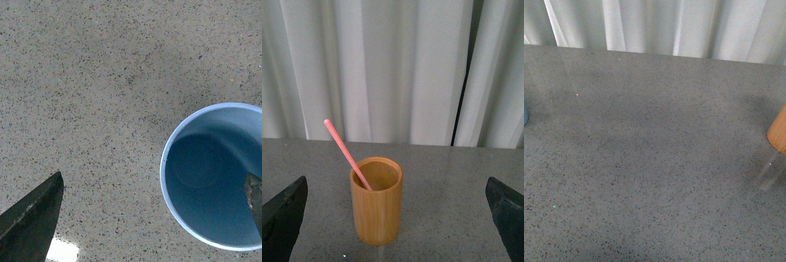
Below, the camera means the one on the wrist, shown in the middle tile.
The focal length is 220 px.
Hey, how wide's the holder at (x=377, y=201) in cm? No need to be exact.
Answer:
7 centimeters
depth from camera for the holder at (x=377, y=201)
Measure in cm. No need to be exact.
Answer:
30 centimeters
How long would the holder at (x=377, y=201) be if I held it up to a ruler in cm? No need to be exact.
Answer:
15 centimeters
